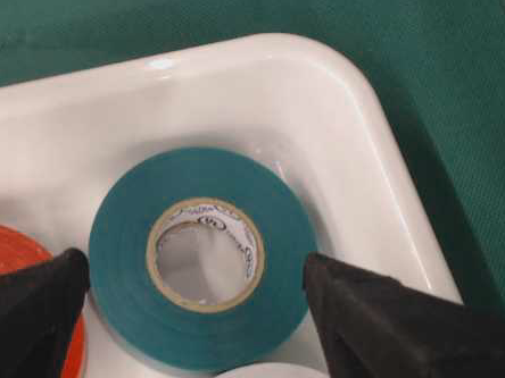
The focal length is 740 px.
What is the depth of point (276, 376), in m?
0.218
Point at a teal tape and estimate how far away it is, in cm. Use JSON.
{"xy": [188, 339], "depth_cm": 22.1}
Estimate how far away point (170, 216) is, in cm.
23.3
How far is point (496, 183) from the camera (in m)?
0.266
